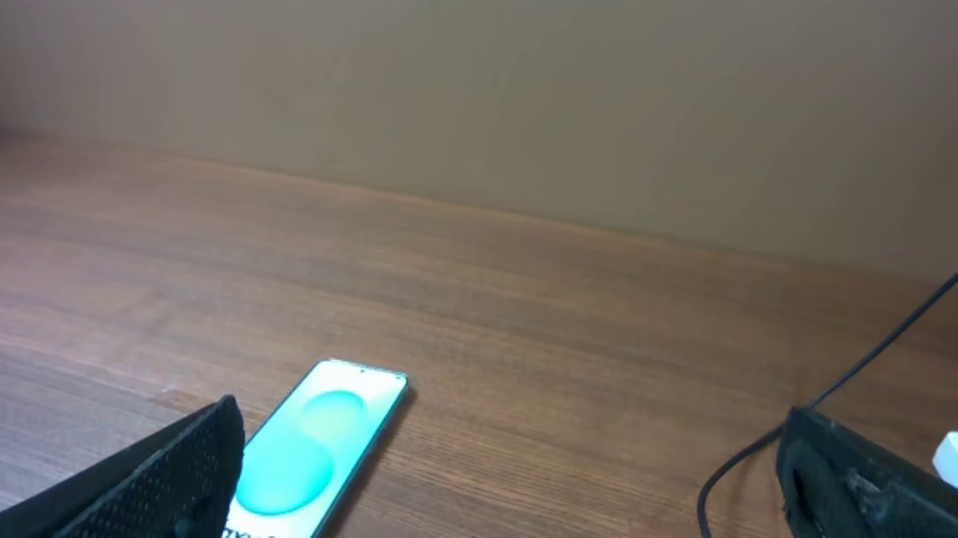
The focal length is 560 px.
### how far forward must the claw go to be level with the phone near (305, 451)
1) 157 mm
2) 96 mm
1)

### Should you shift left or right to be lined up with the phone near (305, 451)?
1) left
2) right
1)

